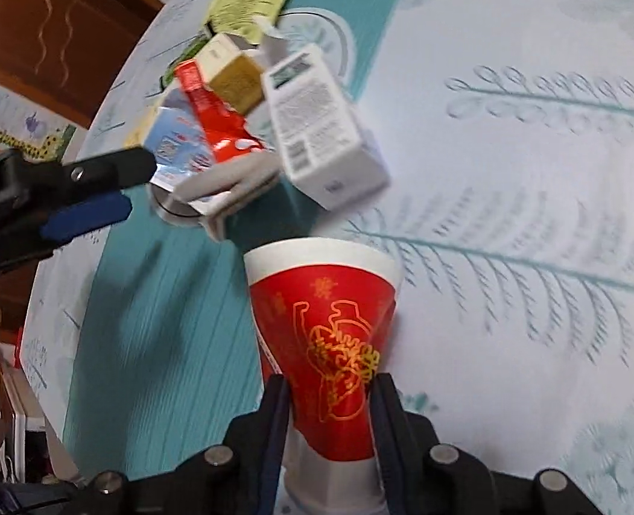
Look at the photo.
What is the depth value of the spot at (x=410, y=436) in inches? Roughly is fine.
approximately 3 in
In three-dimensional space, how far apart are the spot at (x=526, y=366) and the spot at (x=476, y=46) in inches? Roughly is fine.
approximately 6 in
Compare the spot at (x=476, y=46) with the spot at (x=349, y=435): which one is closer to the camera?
the spot at (x=349, y=435)
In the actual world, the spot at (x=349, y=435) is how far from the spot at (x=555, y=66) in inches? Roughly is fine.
approximately 7 in
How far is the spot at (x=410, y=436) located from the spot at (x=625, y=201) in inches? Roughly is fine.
approximately 5 in
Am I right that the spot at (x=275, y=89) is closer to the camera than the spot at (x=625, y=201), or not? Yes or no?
no
